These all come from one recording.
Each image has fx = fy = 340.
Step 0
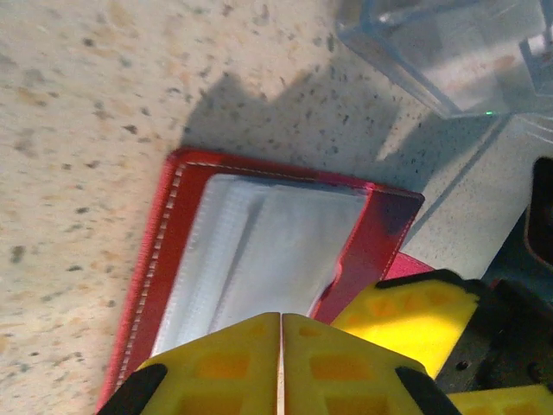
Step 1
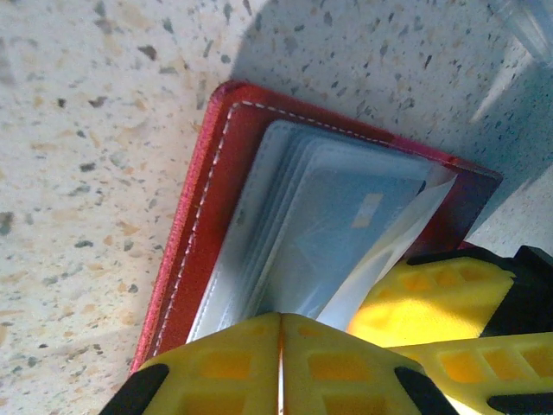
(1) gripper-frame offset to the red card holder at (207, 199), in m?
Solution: Left 0.01 metres, then up 0.04 metres, then back 0.01 metres
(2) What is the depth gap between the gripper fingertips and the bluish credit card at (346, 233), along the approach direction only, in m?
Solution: About 0.02 metres
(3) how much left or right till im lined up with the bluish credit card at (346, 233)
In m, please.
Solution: Right 0.02 metres
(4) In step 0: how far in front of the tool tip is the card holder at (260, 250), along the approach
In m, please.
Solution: About 0.02 metres
